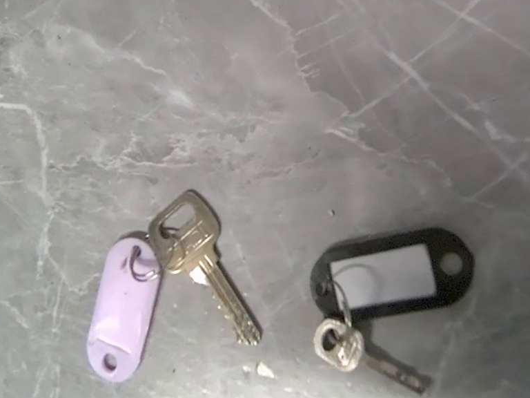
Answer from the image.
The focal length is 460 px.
Prompt: Moving the lilac tag seen at (128, 282) toward the black-framed white-label tag seen at (390, 274): is that a move to the left or to the right in this view?
Response: right

Prompt: Would the lilac tag seen at (128, 282) be too wide to fit between fingers spread 40 millimeters apart? Answer yes or no.
Response: no

Prompt: How should the silver key seen at (183, 245) be displaced, using the camera's left/right, up/down and forward/back directions, so that it sits where the lilac tag seen at (128, 282) is?
Response: 20 millimeters to the left, then 13 millimeters down, then 4 millimeters forward

